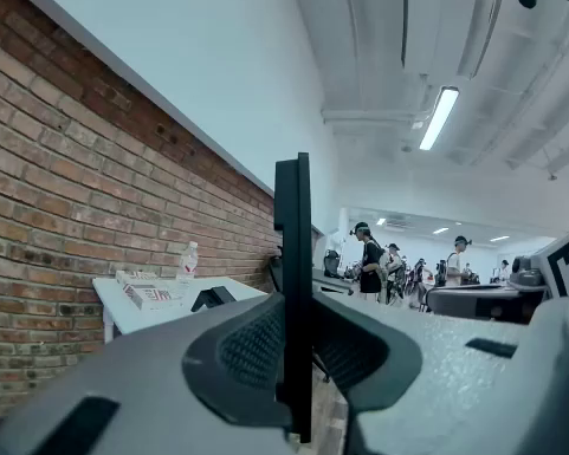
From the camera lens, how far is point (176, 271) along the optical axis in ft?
2.772

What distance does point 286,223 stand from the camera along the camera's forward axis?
0.343 feet

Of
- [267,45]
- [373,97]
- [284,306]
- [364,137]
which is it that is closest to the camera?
[284,306]

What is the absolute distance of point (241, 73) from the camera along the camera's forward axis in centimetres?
73.3

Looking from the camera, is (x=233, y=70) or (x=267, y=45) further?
(x=267, y=45)

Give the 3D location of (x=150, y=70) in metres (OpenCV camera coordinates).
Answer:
(-0.452, -0.499, 0.380)

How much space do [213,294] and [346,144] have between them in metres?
3.402

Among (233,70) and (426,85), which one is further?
(426,85)

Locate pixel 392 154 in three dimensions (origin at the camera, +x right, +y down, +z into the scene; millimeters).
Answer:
(2102, -1400, 2963)

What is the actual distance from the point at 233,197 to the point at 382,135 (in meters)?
2.741

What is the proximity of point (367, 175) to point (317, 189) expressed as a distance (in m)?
1.605

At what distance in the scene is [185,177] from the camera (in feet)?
2.583

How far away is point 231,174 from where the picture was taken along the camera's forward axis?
1071 millimetres

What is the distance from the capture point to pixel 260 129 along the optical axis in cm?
100.9

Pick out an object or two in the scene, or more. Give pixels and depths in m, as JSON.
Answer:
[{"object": "narrow black strip", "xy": [293, 249], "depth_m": 0.103}]

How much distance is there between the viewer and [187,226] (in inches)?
34.05

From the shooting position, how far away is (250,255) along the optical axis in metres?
1.457

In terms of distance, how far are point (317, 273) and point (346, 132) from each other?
2402 millimetres
